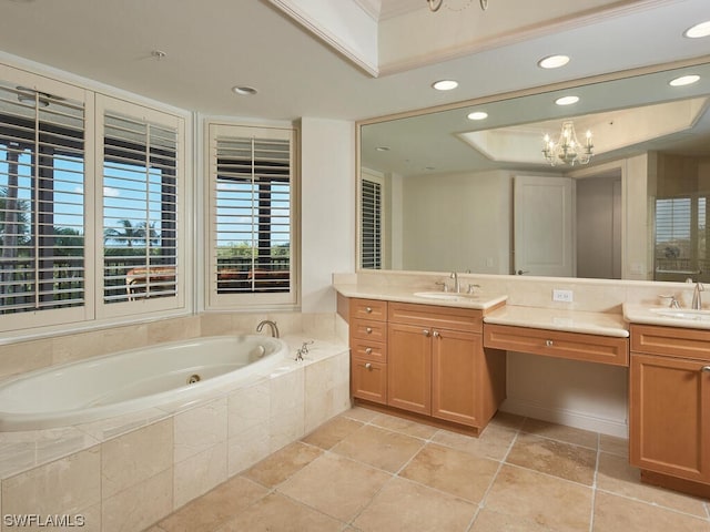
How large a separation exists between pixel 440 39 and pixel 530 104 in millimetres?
892

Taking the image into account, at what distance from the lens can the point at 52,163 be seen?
2449 millimetres

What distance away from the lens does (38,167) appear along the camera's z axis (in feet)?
7.73

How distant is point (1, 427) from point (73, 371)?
0.80 metres

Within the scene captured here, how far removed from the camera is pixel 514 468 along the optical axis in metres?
2.26

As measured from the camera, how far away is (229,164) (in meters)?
3.40

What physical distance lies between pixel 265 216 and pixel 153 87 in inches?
48.5

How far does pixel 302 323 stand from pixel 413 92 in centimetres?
202

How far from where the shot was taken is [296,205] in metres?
3.50

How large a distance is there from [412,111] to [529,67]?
3.34 feet

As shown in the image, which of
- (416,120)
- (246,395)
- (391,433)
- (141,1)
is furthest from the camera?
(416,120)

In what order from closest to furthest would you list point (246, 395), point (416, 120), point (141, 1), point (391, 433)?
point (141, 1)
point (246, 395)
point (391, 433)
point (416, 120)

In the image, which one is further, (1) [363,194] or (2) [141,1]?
(1) [363,194]

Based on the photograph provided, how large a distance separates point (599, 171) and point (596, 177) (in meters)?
0.05

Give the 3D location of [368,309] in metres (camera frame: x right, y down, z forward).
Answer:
(0.10, 0.33, 3.00)

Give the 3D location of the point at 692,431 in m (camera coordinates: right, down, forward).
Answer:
(1.62, 0.80, 1.92)

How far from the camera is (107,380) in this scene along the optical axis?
2553 millimetres

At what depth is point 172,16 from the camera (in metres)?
1.88

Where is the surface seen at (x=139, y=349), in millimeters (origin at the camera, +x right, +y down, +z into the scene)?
(-1493, 579, 2766)

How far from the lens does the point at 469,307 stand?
252 centimetres

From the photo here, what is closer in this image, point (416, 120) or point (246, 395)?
point (246, 395)

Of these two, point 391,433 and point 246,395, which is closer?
point 246,395

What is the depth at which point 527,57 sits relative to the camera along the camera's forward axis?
7.32 feet
